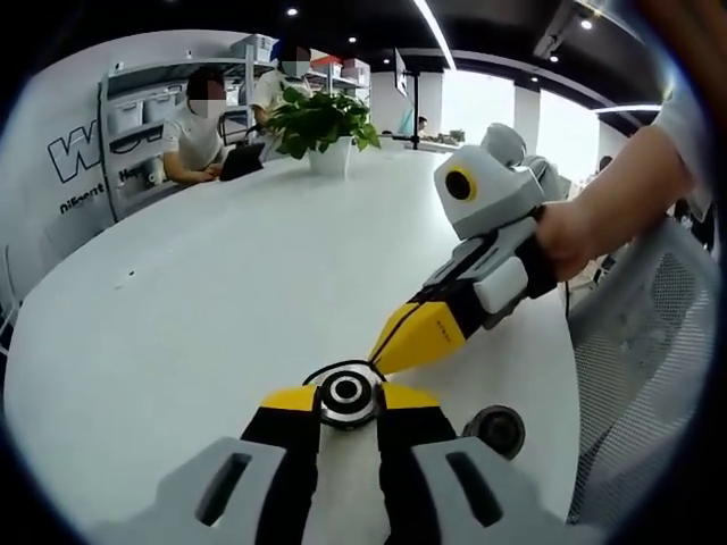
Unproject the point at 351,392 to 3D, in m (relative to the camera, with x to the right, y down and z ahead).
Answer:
(-0.004, 0.067, 0.127)

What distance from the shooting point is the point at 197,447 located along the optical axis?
102mm

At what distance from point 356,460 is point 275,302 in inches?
6.43

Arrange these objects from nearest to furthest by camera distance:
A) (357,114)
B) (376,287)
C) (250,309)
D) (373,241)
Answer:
(250,309) → (376,287) → (373,241) → (357,114)

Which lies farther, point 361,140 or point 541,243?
point 361,140

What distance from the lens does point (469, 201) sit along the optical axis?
15.6 cm

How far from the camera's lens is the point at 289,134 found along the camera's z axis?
2.034 ft

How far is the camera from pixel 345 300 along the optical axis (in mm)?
233

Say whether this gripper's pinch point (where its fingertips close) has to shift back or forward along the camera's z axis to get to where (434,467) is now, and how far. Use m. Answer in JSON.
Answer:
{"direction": "back", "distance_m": 0.069}

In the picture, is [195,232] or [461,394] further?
[195,232]

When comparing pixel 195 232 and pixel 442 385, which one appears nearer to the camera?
pixel 442 385

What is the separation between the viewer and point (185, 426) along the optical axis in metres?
0.113

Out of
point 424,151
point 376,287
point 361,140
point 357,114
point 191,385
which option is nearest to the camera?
point 191,385

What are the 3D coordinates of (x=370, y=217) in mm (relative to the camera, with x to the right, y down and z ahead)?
(20, -102, 409)

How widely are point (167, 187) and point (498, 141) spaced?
2115 millimetres

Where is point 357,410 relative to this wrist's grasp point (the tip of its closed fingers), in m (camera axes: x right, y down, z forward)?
(-0.005, 0.016, 0.003)

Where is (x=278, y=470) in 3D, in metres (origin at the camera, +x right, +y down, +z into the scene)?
(-0.021, 0.052, 0.046)

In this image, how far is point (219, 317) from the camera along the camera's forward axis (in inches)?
8.13

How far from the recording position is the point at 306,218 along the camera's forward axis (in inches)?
16.05

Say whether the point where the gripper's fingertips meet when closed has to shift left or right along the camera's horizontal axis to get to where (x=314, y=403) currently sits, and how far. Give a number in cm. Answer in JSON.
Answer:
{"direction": "left", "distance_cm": 2.2}

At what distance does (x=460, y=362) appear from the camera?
0.561ft

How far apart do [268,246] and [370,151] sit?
1244mm

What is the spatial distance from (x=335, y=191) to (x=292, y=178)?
0.232 m

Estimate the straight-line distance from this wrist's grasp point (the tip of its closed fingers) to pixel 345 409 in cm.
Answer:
1.9

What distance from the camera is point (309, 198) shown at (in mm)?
506

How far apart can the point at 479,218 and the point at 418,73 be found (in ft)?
6.704

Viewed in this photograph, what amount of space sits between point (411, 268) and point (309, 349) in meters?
0.155
